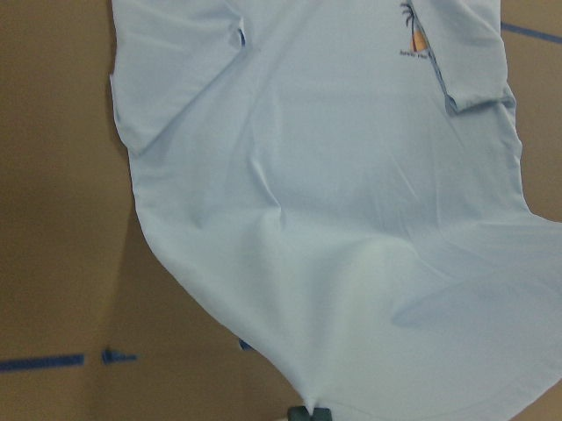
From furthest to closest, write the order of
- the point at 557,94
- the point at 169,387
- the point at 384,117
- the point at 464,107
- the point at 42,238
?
the point at 557,94, the point at 464,107, the point at 384,117, the point at 169,387, the point at 42,238

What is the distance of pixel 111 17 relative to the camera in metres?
0.391

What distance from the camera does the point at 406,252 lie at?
1.582 ft

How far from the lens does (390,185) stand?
0.491 metres

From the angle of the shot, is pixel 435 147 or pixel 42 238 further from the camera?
pixel 435 147

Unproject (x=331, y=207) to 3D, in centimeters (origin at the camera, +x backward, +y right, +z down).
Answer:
(-46.4, 5.7, -0.6)

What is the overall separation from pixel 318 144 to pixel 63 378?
0.344 meters

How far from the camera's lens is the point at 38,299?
0.367 m

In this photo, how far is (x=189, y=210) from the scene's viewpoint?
1.354 feet

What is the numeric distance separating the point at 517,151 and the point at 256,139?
0.373m

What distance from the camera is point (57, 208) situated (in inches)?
14.69

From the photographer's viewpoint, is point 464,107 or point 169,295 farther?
point 464,107

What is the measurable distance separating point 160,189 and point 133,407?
21.2 centimetres

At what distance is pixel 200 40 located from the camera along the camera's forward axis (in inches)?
16.46

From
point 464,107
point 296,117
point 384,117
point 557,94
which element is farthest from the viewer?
point 557,94

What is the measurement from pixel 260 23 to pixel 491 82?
1.065 feet

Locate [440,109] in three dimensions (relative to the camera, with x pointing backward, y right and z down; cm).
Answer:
(-51.8, 20.2, -13.2)

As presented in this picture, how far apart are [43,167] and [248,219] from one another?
0.195 meters

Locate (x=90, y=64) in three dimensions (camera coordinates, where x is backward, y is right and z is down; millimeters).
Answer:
(-385, -180, -140)

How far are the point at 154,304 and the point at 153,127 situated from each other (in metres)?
0.174

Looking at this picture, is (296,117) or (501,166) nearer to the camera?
(296,117)

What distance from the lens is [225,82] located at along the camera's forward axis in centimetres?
42.7

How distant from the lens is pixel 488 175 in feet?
1.781
